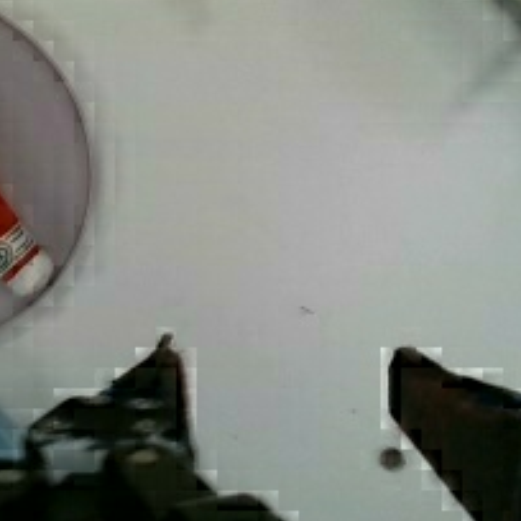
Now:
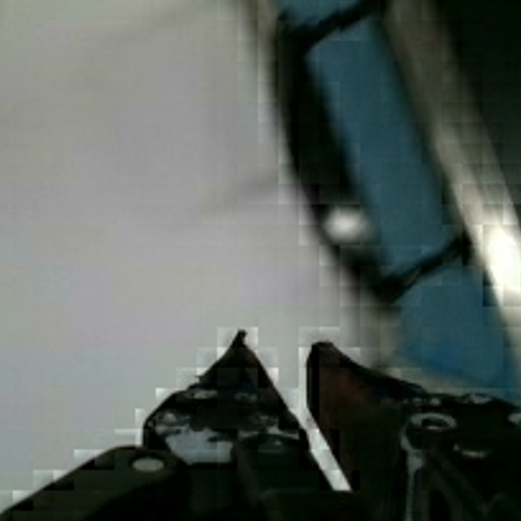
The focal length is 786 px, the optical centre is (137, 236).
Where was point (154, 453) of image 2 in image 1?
on the gripper
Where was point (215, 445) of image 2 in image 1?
on the gripper
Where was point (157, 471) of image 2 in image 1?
on the gripper
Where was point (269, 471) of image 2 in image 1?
on the gripper
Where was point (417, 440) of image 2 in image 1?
on the gripper
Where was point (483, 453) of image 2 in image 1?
on the gripper
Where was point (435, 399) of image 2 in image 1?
on the gripper
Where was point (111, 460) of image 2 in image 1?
on the gripper
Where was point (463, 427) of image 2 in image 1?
on the gripper
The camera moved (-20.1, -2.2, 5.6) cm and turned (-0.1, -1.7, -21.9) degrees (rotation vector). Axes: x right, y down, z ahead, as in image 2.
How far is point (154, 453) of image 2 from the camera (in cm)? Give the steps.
In image 1: it moves with the camera, so can't triangulate
Depth by eye: about 11.3 cm
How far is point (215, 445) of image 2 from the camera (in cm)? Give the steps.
In image 1: it moves with the camera, so can't triangulate
Depth by eye: about 11.8 cm
